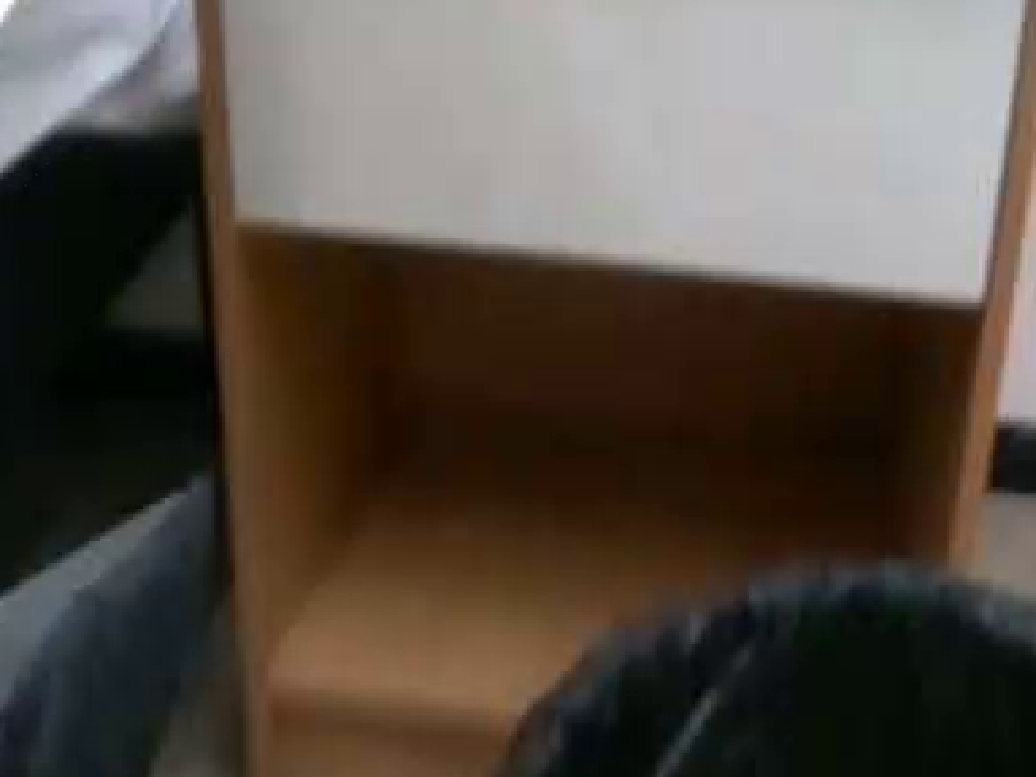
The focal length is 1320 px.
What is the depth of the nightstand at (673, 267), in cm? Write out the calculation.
True span ≈ 39.3 cm
Edges: (213, 241), (1015, 288)
Span in the image = √((1015 - 213)² + (288 - 241)²) = 803 px
Depth = focal length · true span / span in the image = 1320 · 39.3 / 803 = 64.6 cm
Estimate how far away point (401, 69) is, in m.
0.606
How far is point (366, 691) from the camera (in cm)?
76.1
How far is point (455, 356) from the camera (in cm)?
100.9
